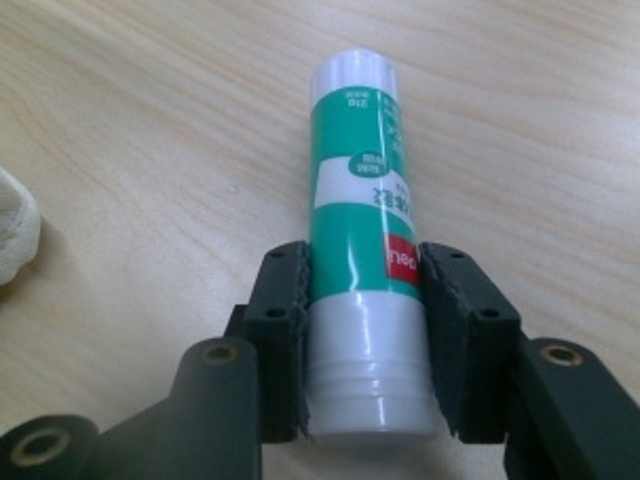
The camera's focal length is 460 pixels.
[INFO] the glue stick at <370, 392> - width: 2.1 centimeters.
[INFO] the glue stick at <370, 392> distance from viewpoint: 7.8 centimeters.
